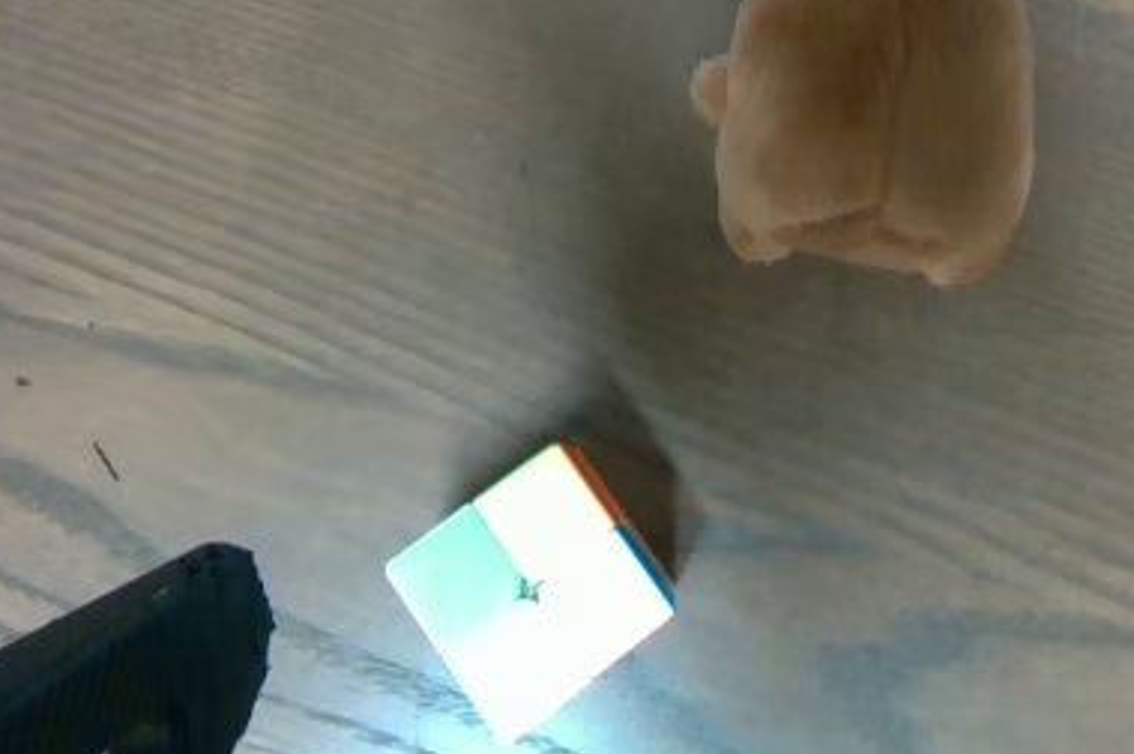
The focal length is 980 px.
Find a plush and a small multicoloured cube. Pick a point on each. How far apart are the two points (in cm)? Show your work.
Plush: at (866, 94), depth ≈ 23.1 cm
Small multicoloured cube: at (534, 584), depth ≈ 22.5 cm
Gap across the image ≈ 13.9 cm
Depth gap = 23.1 − 22.5 = 0.6 cm
Total distance = √(gap across the image² + depth gap²) = √(13.9² + 0.6²) = 13.9 cm
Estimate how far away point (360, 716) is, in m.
0.27
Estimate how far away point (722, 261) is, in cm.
29.7
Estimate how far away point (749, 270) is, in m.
0.30
